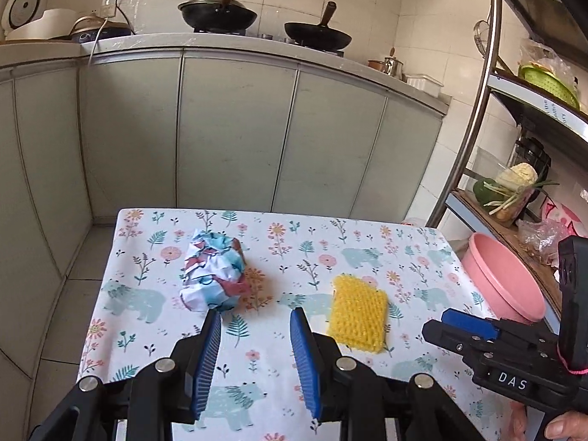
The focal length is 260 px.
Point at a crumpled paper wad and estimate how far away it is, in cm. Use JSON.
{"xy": [213, 276], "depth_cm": 20.4}
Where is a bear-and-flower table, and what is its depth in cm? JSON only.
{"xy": [241, 407], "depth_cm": 16.5}
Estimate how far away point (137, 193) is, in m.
0.95
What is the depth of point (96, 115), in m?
0.70
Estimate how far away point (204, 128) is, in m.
0.84
